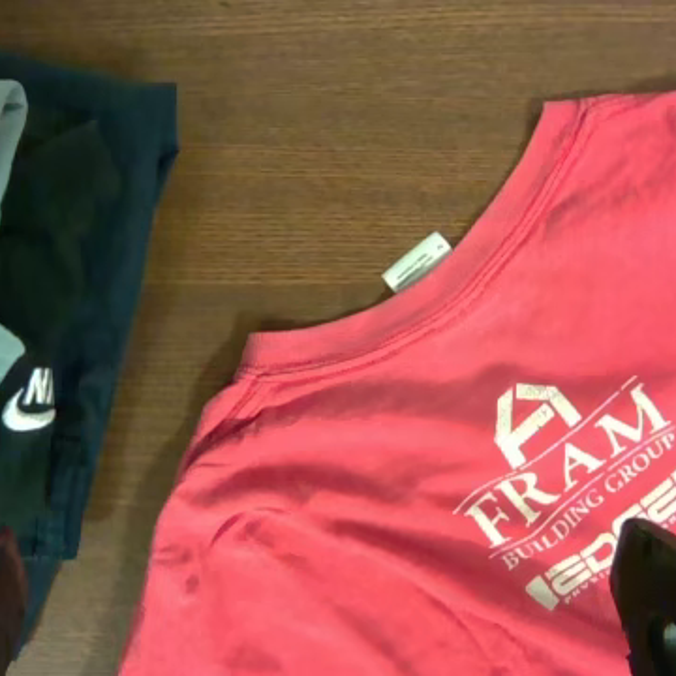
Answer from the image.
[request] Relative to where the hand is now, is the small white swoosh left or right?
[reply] left
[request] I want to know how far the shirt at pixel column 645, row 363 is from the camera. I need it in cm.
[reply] 28.0 cm
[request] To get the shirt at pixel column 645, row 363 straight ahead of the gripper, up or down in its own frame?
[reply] down
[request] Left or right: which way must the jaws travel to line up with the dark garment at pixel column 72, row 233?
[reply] left
